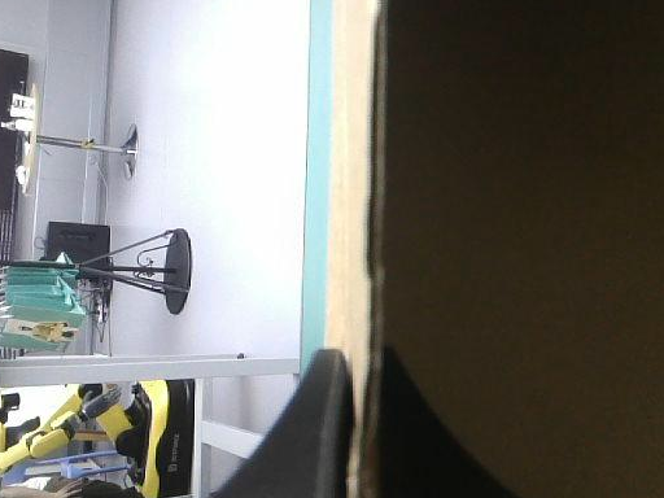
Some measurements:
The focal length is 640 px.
How far is point (1, 336) located from point (262, 81)?
a. 68 cm
b. 127 cm
b. 127 cm
Tell me if point (437, 485) is beyond 17 cm from the camera.
a. Yes
b. No
b. No
Depth of point (175, 60) minus depth of point (262, 81)?
a. 85 cm
b. 121 cm
c. 60 cm
d. 173 cm
a. 85 cm
Can you tell how far point (254, 484) is from the camera?
a. 8 cm
b. 18 cm
c. 12 cm
a. 8 cm
Is point (218, 14) further away from the camera than point (291, 337)?
a. No
b. Yes
b. Yes
does the camera sit more than 400 cm from point (1, 336)
a. No
b. Yes
a. No
How far off is point (218, 14) from point (254, 484)?
a. 303 cm
b. 92 cm
c. 167 cm
d. 51 cm
a. 303 cm
So how far is point (291, 337) from point (437, 485)?
a. 138 cm
b. 93 cm
c. 203 cm
c. 203 cm
